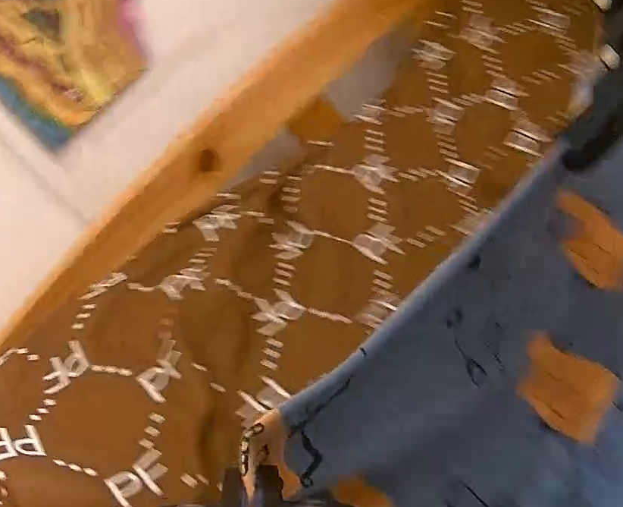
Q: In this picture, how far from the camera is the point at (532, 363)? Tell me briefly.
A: Roughly 0.294 m.
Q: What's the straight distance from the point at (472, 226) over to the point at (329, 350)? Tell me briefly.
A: Close to 0.146 m.
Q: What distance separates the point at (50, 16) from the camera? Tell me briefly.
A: It's 0.443 m away.
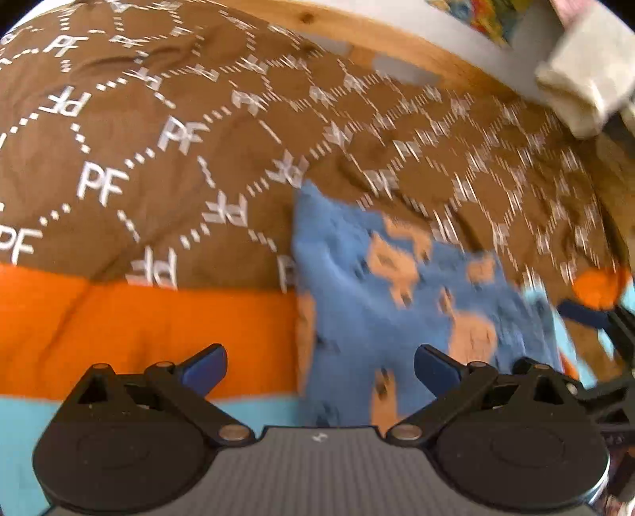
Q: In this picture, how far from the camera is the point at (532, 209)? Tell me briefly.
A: Roughly 0.328 m.
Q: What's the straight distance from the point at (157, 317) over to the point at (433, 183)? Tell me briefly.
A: Close to 0.277 m.
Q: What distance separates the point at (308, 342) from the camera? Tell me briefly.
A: It's 0.148 m away.
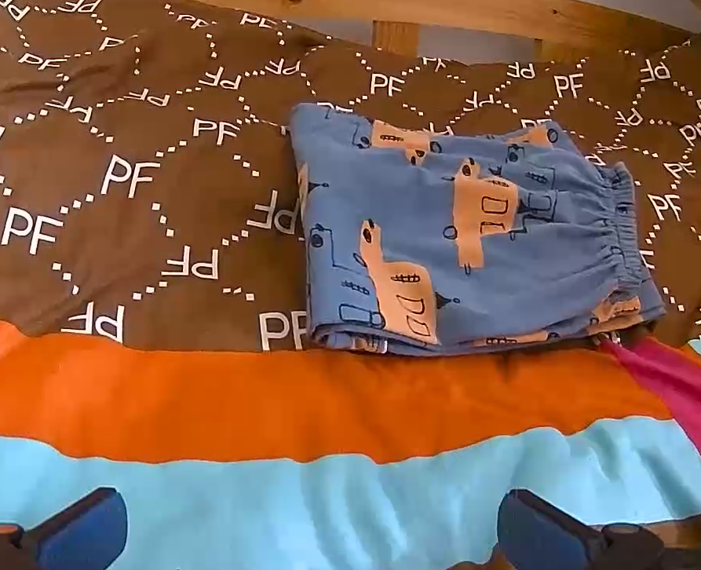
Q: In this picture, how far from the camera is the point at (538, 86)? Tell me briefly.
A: Roughly 0.553 m.
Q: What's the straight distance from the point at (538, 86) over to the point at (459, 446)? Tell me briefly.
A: Close to 0.431 m.
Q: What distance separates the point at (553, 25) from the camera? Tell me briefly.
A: It's 0.590 m away.
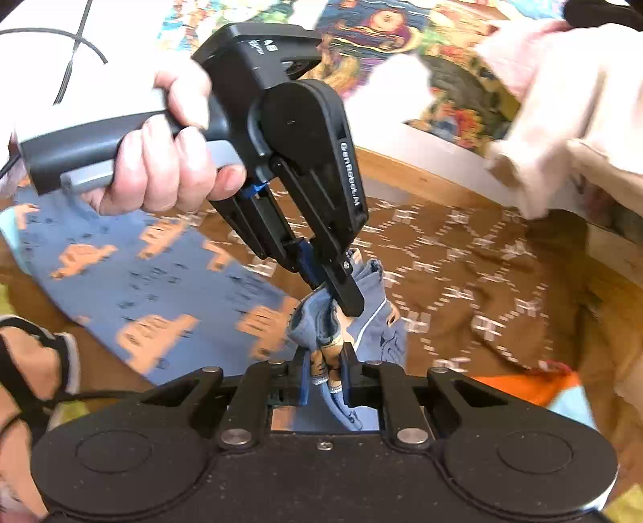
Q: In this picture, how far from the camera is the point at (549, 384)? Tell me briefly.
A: Roughly 0.213 m.
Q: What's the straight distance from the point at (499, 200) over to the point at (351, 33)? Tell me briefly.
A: Close to 0.526 m.
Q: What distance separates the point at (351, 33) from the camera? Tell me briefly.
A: It's 0.536 m away.
